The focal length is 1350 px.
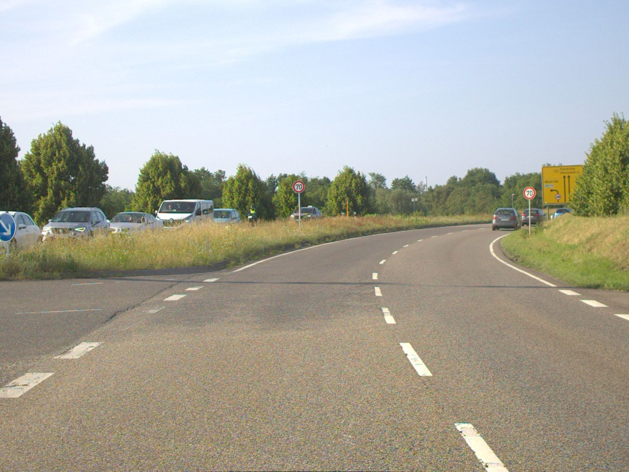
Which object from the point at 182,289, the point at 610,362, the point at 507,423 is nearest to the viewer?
the point at 507,423

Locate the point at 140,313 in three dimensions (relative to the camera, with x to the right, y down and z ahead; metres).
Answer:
(-2.52, 1.12, 19.56)

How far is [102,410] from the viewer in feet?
33.4

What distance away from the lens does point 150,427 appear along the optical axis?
9451 millimetres

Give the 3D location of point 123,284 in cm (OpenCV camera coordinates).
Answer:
(-372, 95, 2619)

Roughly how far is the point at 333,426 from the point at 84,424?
1.78 m

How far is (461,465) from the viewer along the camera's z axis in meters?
8.17

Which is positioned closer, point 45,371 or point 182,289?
point 45,371

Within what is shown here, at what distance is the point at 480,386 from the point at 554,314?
8.91 metres

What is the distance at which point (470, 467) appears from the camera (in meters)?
8.13

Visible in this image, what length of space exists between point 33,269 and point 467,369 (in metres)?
16.5

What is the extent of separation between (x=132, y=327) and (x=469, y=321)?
4708mm

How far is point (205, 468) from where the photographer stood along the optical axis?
800 cm

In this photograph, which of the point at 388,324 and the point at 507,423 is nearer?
the point at 507,423

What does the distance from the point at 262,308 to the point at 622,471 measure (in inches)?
509

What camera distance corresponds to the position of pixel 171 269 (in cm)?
3088

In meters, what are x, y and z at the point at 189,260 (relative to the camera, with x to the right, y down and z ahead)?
(-3.01, 0.57, 32.31)

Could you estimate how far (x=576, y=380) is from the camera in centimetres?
1252

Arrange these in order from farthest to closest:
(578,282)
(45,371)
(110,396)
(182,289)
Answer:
1. (578,282)
2. (182,289)
3. (45,371)
4. (110,396)

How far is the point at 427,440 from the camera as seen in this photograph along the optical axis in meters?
9.10

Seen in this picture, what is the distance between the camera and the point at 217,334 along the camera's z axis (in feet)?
53.8

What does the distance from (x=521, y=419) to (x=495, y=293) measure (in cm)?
1574
